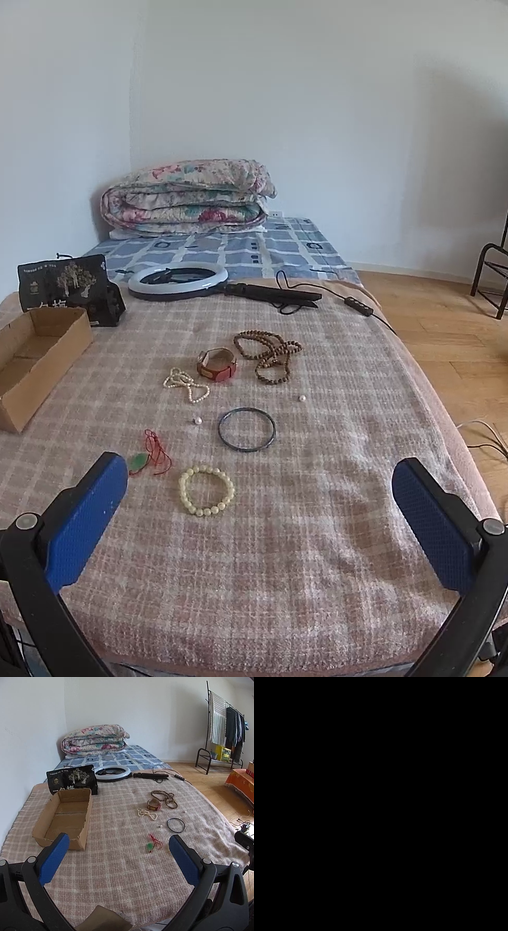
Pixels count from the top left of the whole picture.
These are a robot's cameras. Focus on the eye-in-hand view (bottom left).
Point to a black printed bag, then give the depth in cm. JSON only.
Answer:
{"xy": [72, 780], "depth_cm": 49.8}

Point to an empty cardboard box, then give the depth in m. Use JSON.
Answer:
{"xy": [67, 816], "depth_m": 0.421}

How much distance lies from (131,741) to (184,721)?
104.9cm

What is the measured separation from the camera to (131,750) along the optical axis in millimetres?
1359

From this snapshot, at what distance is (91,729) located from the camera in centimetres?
103.5

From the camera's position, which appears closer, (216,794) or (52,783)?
(52,783)

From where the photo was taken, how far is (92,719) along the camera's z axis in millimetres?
1321

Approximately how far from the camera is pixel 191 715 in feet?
4.825

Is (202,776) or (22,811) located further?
(202,776)

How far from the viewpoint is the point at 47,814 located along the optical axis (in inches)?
14.90

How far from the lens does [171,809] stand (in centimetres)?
46.9

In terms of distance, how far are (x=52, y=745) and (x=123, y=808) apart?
3.187 feet

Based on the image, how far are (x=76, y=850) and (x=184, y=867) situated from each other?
317mm

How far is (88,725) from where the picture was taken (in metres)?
1.357

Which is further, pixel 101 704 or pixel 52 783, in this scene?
pixel 101 704

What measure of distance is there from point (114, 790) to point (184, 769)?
161.0 centimetres

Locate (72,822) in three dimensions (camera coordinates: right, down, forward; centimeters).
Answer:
(-19.7, 6.8, 40.3)

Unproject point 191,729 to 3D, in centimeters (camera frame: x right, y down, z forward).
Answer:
(120.1, -132.4, 163.8)

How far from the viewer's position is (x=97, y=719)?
1339 millimetres
